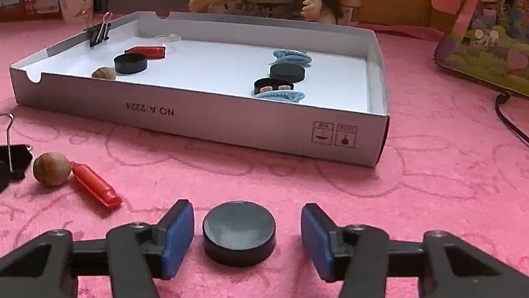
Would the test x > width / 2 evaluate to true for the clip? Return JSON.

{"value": "no"}

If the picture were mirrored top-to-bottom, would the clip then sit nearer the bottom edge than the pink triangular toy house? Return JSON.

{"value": "no"}

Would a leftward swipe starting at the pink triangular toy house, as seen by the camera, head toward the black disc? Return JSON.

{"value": "yes"}

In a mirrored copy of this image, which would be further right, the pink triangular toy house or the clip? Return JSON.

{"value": "the clip"}

